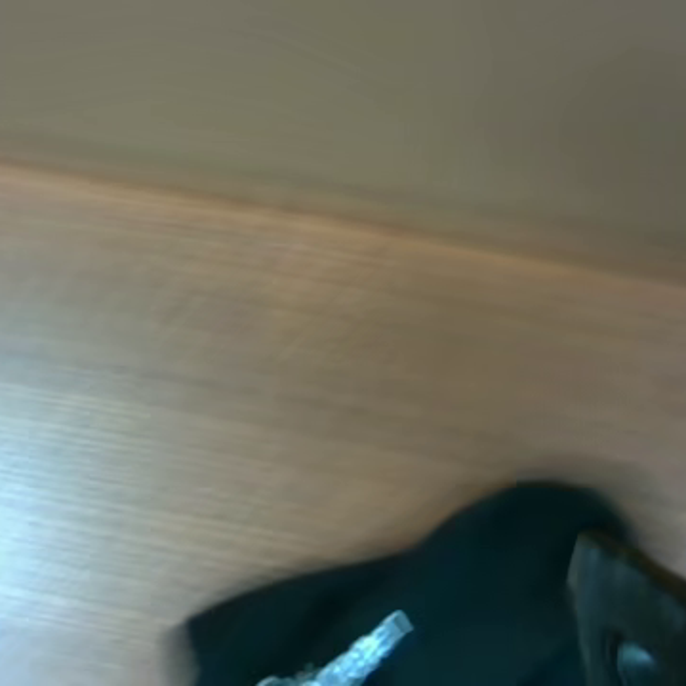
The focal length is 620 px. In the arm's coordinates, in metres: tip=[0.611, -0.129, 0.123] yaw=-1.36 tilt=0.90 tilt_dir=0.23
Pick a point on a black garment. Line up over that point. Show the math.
Black garment: at (473, 584)
Spot straight below the gripper: (277, 602)
Offset right in the picture ≈ 0.066 m
Offset up in the picture ≈ 0.006 m
Picture right, in the arm's axes = (cos(yaw), sin(yaw)) = (cos(-1.36), sin(-1.36)) = (0.209, -0.978)
Picture up, in the arm's axes = (-sin(yaw), cos(yaw)) = (0.978, 0.209)
Move = offset right * picture right + offset up * picture up = 0.066 * (0.209, -0.978) + 0.006 * (0.978, 0.209) = (0.020, -0.063) m
Target = tip + move = (0.611, -0.129) + (0.020, -0.063) = (0.631, -0.192) m
Length of the move = sqrt(0.020^2 + (-0.063)^2) = 0.066 m
Lined up already (within 0.02 m)? 0.066 >= 0.02, so no
